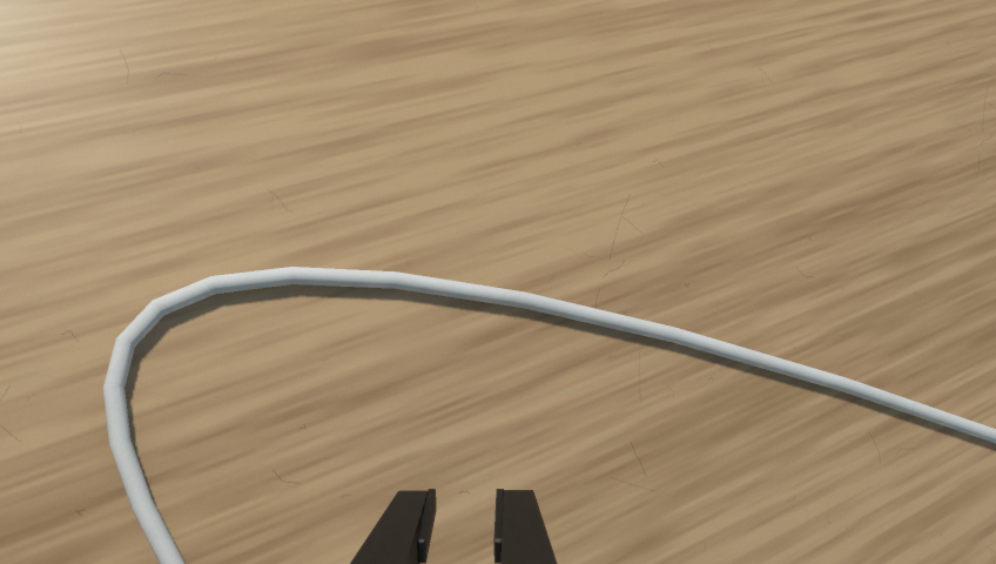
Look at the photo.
Operator: Please tell me if, in the camera image, the end effector must shift up or down to be aimed at point [701, 233].
Robot: Up
Operator: how far is point [527, 425] in front of gripper along the direction its pointing
Robot: Around 10 centimeters
Operator: Which side would I find point [527, 425] on relative to my fingers, left or right?
Robot: Right
